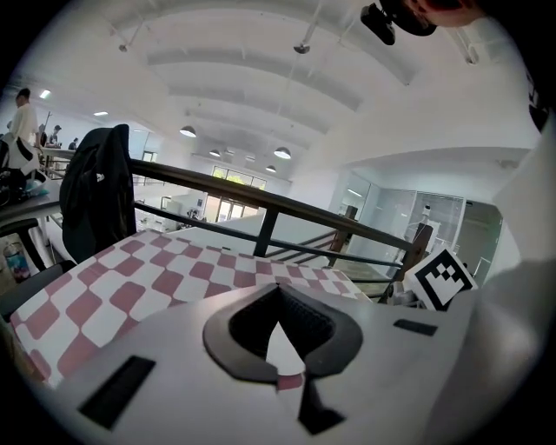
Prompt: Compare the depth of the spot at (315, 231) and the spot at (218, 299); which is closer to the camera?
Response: The spot at (218, 299) is closer to the camera.

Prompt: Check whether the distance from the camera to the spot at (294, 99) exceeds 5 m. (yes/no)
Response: no

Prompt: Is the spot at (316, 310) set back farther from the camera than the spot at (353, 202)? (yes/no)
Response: no

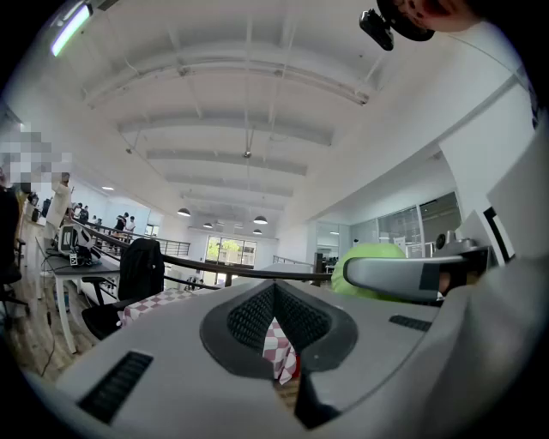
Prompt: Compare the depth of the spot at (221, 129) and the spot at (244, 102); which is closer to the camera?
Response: The spot at (244, 102) is closer to the camera.

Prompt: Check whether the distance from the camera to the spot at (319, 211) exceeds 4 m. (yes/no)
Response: no

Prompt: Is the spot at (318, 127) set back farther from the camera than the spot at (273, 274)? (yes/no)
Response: yes

